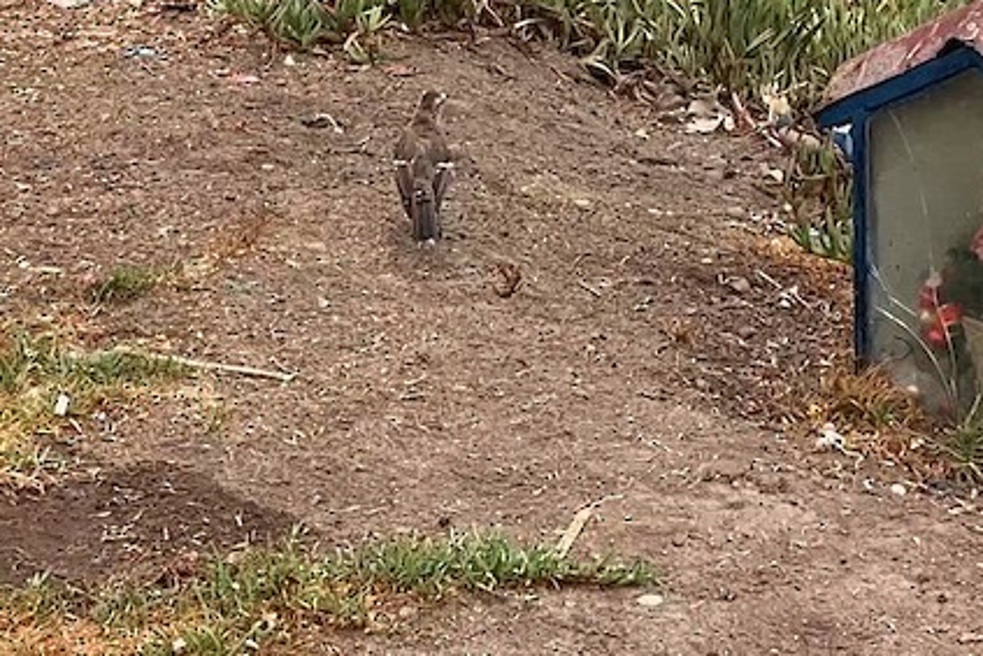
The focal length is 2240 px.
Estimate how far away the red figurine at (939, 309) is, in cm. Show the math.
Edge pixels: (934, 269), (939, 348)
Physical size ≈ 19.4 cm
Apparent size = √((939 - 934)² + (348 - 269)²) = 79 px
Distance from the camera = focal length · physical size / apparent size = 2240 · 19.4 / 79 = 550.1 cm
